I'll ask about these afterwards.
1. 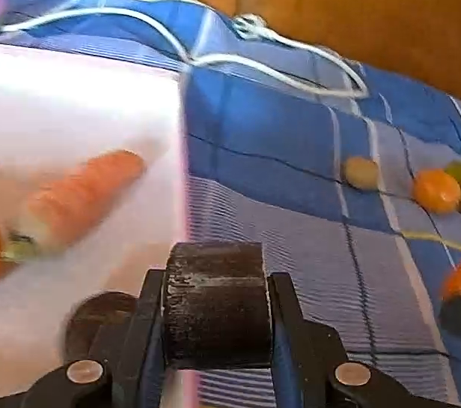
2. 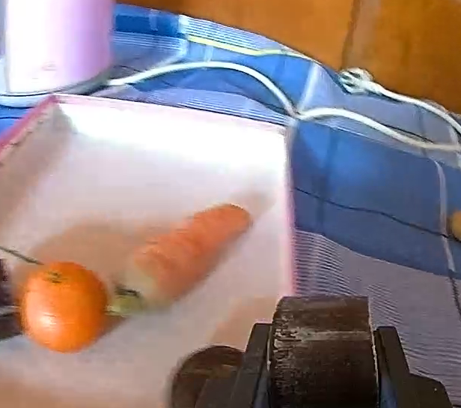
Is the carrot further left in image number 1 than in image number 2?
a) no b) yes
b
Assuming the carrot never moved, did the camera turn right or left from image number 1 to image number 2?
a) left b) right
a
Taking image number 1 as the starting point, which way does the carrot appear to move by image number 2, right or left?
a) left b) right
b
